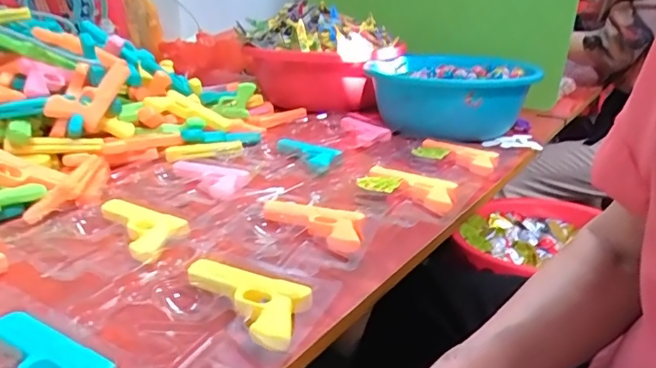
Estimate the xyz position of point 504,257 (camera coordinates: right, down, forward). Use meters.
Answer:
(0.316, 0.132, 0.905)

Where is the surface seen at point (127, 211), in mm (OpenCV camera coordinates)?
(-201, 28, 504)

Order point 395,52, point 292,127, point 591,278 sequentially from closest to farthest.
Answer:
1. point 591,278
2. point 292,127
3. point 395,52

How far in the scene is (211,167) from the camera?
0.63 metres

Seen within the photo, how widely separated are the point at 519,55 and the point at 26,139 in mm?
1117

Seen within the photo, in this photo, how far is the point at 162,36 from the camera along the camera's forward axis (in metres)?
1.33

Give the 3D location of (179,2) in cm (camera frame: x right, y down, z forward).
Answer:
(-35.6, -43.6, 120.9)

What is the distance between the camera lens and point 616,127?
323 mm

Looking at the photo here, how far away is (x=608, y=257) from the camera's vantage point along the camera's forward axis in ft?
1.29

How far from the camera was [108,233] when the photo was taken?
0.47 m

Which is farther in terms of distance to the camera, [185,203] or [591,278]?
[185,203]

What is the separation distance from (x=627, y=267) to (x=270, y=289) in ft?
0.91

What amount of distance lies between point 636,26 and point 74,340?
120.5 cm

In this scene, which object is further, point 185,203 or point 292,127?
point 292,127

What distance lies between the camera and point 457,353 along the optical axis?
0.36 m

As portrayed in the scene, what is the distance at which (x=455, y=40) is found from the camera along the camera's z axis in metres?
1.20

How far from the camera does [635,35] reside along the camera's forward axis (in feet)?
3.58

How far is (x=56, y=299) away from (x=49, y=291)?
21mm

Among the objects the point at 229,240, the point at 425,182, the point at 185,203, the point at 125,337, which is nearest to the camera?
the point at 125,337

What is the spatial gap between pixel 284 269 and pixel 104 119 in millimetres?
400

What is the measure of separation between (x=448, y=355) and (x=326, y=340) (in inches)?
3.48

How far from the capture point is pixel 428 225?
504mm
